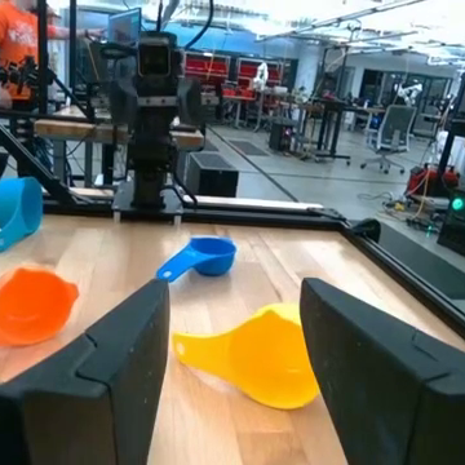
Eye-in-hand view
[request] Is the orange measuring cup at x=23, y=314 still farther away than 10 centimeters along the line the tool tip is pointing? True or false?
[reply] true
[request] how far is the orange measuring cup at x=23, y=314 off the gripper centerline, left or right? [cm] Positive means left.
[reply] 17.5
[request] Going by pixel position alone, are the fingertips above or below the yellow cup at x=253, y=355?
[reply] above
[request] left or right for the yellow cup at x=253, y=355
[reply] right
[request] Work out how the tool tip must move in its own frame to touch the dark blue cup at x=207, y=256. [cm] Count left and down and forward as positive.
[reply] [0.1, 16.5, 40.4]
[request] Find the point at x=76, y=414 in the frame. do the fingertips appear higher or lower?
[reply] higher
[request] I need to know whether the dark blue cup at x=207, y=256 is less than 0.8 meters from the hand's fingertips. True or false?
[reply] true
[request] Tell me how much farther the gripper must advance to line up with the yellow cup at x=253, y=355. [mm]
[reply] 196
